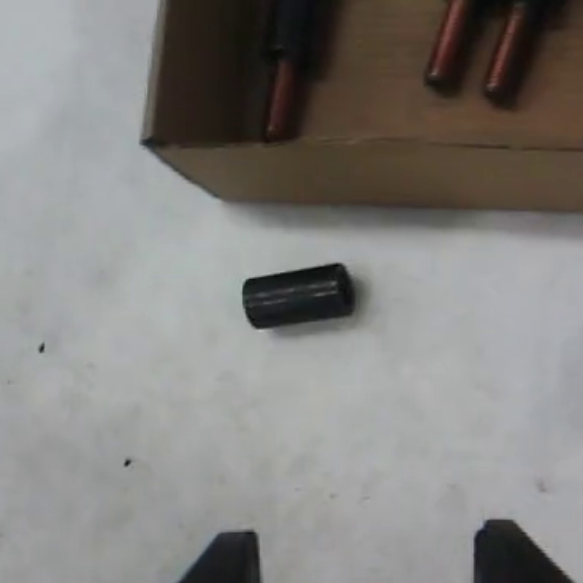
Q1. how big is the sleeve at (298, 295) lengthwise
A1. 3.6 centimetres

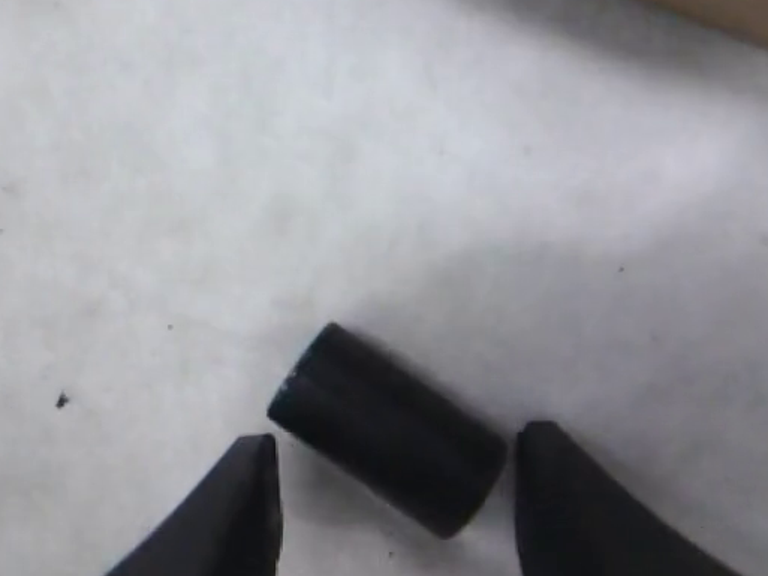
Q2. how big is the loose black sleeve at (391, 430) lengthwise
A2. 3.5 centimetres

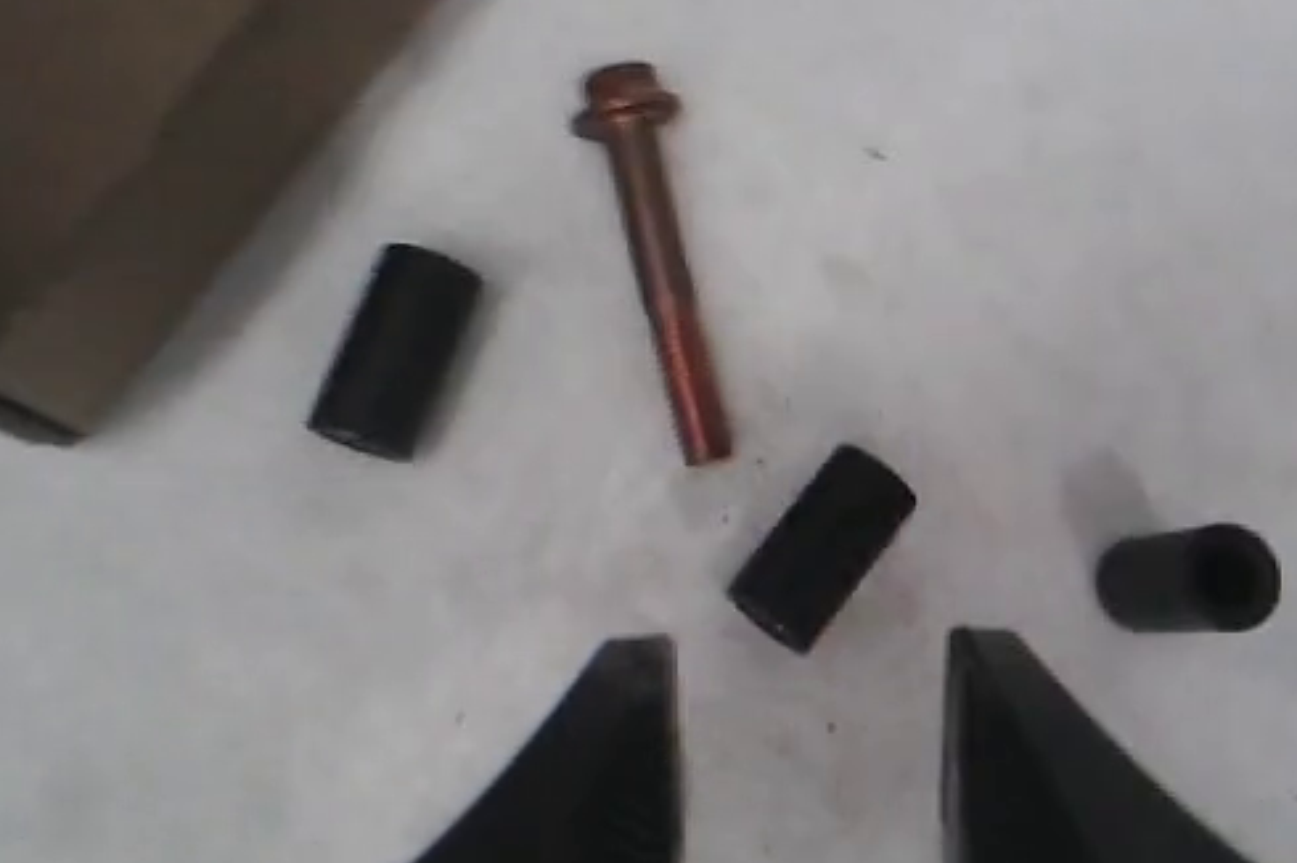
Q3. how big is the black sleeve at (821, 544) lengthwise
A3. 3.1 centimetres

